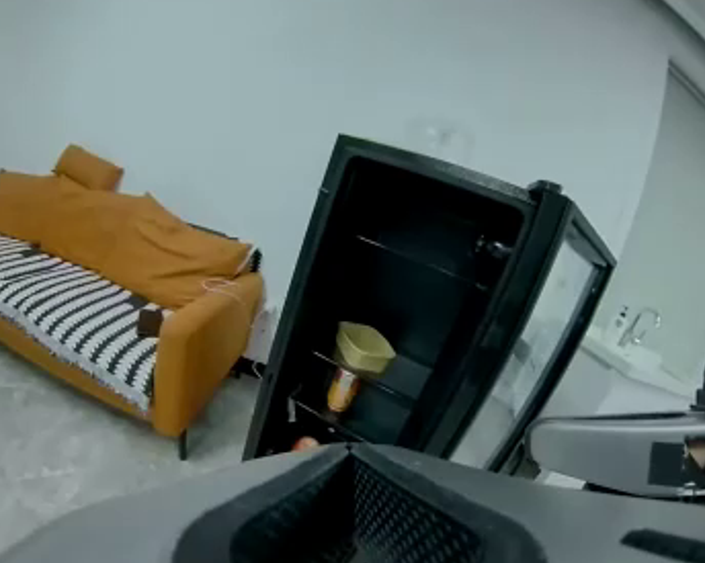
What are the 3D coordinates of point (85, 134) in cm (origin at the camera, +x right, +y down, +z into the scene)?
(-132.4, -75.4, 117.2)

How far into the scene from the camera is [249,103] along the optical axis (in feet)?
3.707

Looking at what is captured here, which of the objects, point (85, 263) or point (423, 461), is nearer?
point (423, 461)

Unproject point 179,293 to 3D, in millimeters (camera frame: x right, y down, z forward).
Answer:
(-623, 41, 1026)

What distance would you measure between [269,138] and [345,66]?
1.342ft

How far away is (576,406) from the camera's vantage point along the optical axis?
1.053 metres

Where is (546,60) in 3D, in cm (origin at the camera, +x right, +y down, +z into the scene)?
(80.3, -92.4, 101.9)

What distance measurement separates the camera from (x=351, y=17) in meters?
1.022

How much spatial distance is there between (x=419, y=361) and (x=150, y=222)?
43.04 inches

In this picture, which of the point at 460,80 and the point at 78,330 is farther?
the point at 460,80

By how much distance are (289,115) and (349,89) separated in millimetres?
252

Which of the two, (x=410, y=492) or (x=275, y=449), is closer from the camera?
(x=410, y=492)

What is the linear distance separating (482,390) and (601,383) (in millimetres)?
977

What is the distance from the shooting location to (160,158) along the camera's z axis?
1201 mm

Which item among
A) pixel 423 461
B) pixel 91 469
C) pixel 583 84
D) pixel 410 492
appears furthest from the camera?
pixel 583 84

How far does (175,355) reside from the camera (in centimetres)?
69.9

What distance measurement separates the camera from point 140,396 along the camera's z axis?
2.309ft

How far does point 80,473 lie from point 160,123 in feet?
4.541

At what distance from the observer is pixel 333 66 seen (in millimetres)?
1074

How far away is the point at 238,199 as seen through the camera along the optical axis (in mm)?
1223

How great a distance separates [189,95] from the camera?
1.133 m

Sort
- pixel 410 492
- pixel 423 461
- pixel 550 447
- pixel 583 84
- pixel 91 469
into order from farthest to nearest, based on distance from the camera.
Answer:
pixel 583 84
pixel 91 469
pixel 550 447
pixel 423 461
pixel 410 492

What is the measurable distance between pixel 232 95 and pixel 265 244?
0.646 meters
